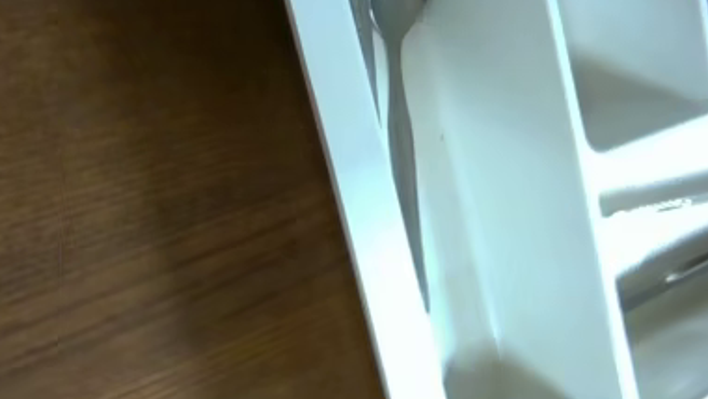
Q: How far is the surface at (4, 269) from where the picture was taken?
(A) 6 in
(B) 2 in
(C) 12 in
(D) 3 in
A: A
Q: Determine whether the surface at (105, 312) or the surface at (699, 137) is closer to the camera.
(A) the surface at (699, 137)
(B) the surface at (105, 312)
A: B
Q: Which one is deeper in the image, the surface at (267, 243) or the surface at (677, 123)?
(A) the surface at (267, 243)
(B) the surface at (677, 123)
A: B
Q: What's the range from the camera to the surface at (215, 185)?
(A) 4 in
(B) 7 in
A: B
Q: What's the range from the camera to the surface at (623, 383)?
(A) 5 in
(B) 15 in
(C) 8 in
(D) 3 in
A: C
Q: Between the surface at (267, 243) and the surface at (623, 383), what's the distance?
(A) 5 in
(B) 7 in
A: A
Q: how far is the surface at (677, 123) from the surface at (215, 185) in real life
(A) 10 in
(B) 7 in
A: B
